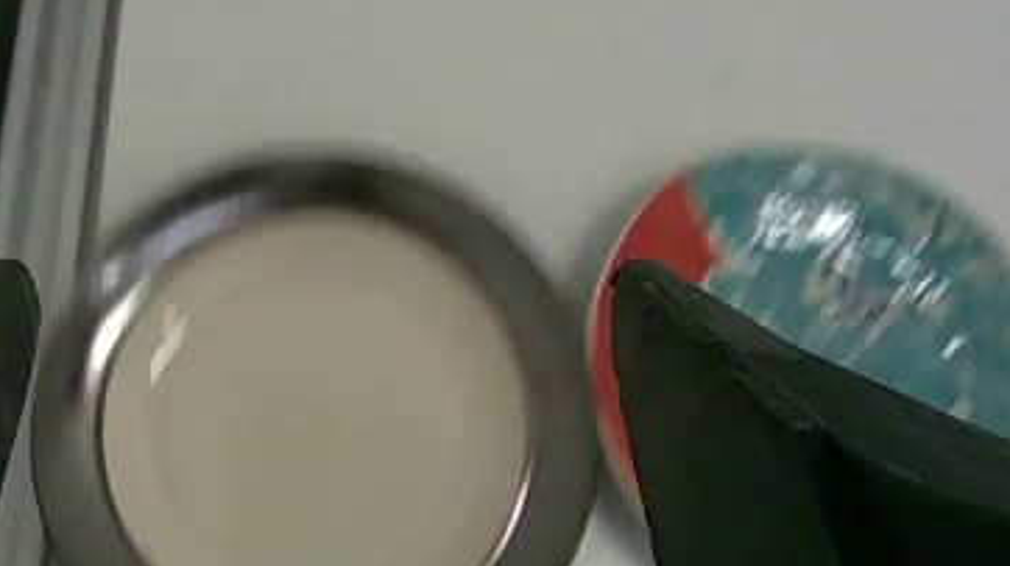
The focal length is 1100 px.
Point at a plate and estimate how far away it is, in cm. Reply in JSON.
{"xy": [316, 453], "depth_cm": 44.4}
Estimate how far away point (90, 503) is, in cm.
42.9
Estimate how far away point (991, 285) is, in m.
0.476
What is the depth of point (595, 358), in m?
0.452
